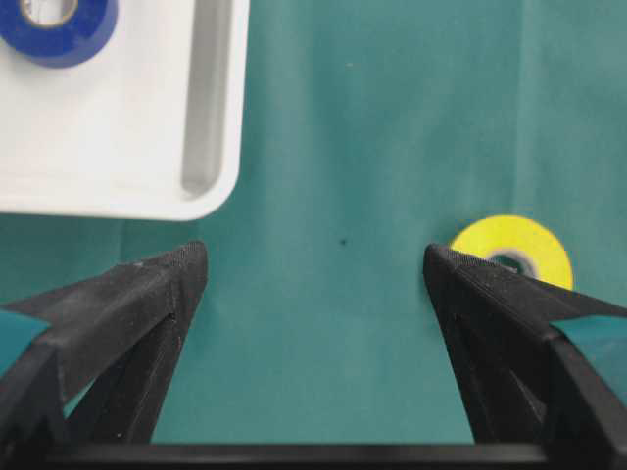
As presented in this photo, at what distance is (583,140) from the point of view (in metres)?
0.392

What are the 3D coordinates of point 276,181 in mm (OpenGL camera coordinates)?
(-17, 31, -393)

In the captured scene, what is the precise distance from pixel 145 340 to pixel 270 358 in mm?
249

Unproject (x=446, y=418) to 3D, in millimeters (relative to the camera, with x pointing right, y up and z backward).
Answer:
(87, -114, -377)

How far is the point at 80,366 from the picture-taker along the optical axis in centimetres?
9.7

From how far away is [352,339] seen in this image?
383mm

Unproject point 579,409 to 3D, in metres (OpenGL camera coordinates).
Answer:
(0.039, -0.025, -0.087)

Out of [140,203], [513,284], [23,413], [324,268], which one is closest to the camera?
[23,413]

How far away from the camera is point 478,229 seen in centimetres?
37.1

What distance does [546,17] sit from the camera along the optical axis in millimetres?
401

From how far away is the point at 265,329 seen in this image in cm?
38.4

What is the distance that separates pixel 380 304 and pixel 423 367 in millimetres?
46

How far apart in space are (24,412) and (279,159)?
0.316m

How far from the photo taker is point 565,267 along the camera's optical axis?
36.6 centimetres

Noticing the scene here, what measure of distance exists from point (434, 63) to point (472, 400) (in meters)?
0.308

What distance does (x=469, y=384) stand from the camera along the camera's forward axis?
13.3 cm

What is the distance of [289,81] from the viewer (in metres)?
0.400

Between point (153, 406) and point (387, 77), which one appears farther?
point (387, 77)

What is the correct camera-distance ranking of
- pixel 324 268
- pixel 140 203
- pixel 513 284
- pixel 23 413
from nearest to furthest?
pixel 23 413
pixel 513 284
pixel 140 203
pixel 324 268

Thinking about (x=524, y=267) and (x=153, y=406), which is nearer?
(x=153, y=406)

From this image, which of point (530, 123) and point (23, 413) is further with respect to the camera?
point (530, 123)

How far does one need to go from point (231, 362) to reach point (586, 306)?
11.68 inches

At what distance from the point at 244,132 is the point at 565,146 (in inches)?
8.00
